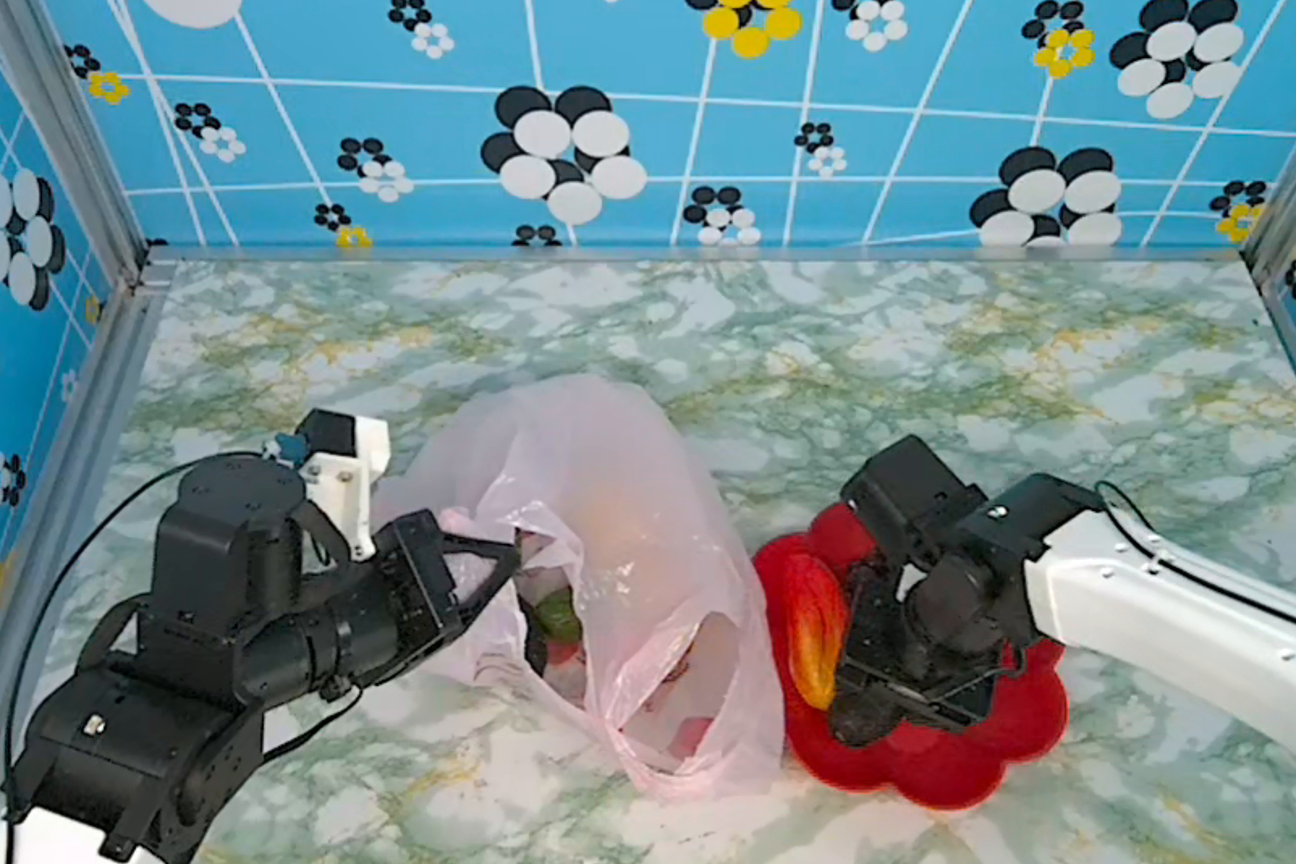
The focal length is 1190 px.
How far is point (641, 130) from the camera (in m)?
1.17
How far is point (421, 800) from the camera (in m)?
0.88
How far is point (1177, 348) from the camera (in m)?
1.15
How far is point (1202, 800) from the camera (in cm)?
87.1
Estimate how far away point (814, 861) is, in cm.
85.4
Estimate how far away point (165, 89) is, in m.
1.12
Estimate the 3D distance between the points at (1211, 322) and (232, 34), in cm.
96.8
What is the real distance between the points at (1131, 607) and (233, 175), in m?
0.94
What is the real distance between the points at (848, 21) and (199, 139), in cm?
63.1
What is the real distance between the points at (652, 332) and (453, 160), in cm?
26.4
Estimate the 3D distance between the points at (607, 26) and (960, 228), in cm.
43.8
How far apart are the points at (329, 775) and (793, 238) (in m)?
0.71
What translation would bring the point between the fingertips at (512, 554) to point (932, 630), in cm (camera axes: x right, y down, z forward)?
25.6, 5.0, 2.0
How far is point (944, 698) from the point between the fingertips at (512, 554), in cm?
30.1
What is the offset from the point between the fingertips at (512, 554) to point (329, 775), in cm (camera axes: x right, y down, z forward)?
-15.4, 19.6, 18.4
